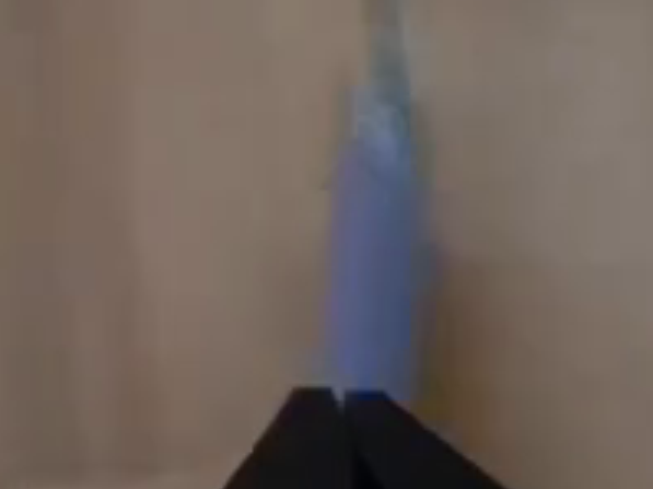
From the viewpoint of this photo, the point at (x=556, y=415) is thirteen centimetres away.
The distance between the lens and the point at (x=457, y=123) is fourteen centimetres.
The direct distance between the point at (x=106, y=80) and the point at (x=457, y=123) works out to five centimetres.
The estimated distance from the point at (x=339, y=319) to the point at (x=401, y=191) is two centimetres.
Looking through the camera, the point at (x=382, y=326) is about thirteen centimetres away.
The camera's distance to the point at (x=326, y=218) comes out to fourteen centimetres.
The point at (x=339, y=319) lies at roughly thirteen centimetres from the camera.
